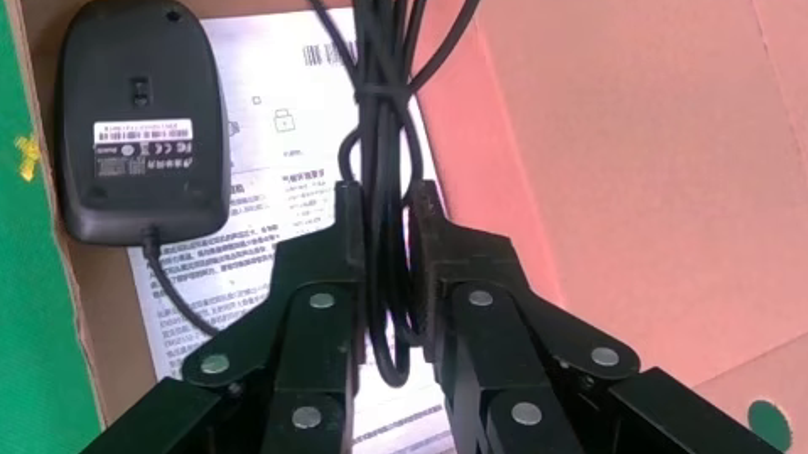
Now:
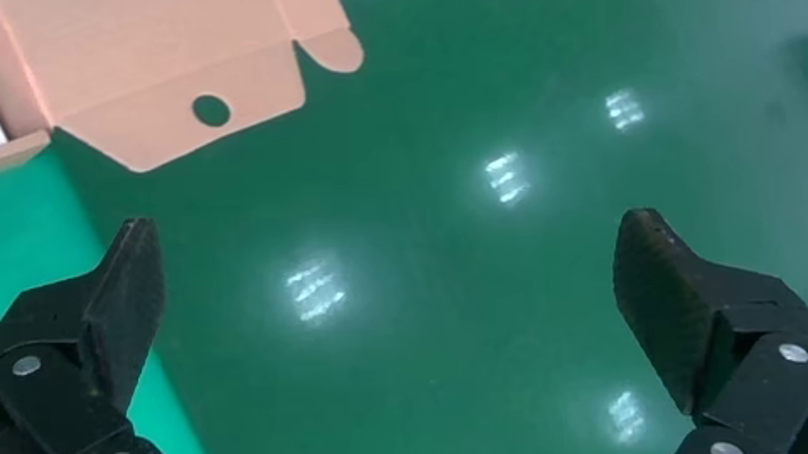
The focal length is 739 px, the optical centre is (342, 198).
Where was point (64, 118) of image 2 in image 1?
hidden
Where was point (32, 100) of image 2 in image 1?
hidden
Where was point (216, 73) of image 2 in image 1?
[770, 367]
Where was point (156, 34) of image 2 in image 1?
[710, 313]
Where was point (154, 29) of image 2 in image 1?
[709, 306]
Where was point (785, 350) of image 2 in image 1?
on the gripper
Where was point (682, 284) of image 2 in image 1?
on the gripper
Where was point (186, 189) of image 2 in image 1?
out of view
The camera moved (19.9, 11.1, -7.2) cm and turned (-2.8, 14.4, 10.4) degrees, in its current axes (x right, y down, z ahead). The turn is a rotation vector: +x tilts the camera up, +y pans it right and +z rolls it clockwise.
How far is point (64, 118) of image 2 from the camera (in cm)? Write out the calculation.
Match in image 1: hidden, so can't triangulate
Estimated depth ≈ 40.1 cm
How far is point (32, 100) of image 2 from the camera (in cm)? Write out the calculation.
Match in image 1: hidden, so can't triangulate
Estimated depth ≈ 39.8 cm
